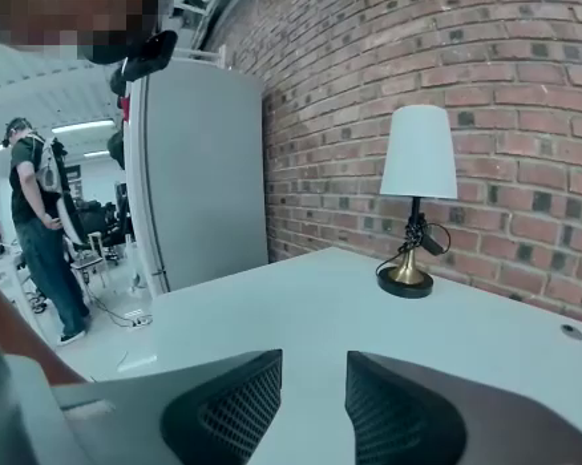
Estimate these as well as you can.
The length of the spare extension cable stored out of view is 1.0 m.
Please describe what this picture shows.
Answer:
The picture shows a gripper above a white surface holding a table lamp, with a brick wall and a tall grey cabinet behind it and a person standing in a room to the left.
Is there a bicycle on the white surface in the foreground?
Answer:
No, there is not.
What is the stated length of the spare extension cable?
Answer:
The stated length of the spare extension cable is 1.0 m.
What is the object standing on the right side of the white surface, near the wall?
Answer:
It is a table lamp with a white shade.
Does the lamp at column 415, row 193 appear deeper in the image than the grey cabinet at column 199, row 173?
Answer:
no
